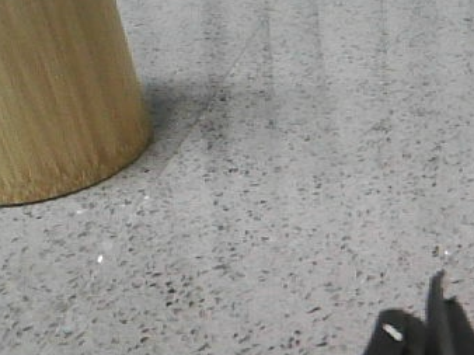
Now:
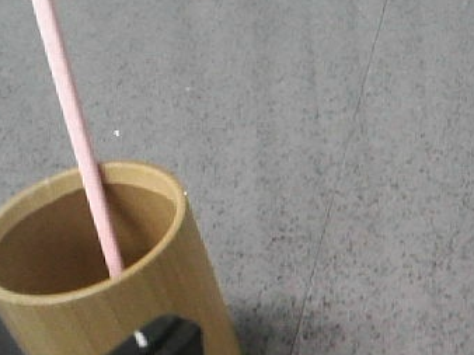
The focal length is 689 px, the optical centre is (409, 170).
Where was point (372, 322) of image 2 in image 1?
[302, 88]
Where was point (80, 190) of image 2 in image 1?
out of view
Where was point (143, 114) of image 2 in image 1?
out of view
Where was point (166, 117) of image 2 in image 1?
out of view
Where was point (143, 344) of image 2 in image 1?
on the gripper
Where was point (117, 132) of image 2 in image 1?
out of view
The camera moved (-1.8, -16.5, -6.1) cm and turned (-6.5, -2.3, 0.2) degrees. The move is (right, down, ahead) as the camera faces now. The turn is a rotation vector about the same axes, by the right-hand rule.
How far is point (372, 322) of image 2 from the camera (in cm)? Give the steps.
Same point in image 1: (302, 88)
Lens distortion: small
Without the rotation = (302, 88) rotated by (6.5, 2.3, -0.2) degrees = (328, 8)
Parallax in y = 8 - 322 = -314 px
Pixels from centre = 8 - 170 = -162 px
Depth = (focal length * move down - pixels from centre * move ahead) / parallax = (689 * (-16.5) - (-162) * (-6.1)) / (-314) = (-11368.5 - 988.2) / (-314) = -12356.7 / (-314) = 39.4 cm
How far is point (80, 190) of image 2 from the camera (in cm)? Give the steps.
Same point in image 1: out of view, so can't triangulate
Depth by eye ~ 30.9 cm
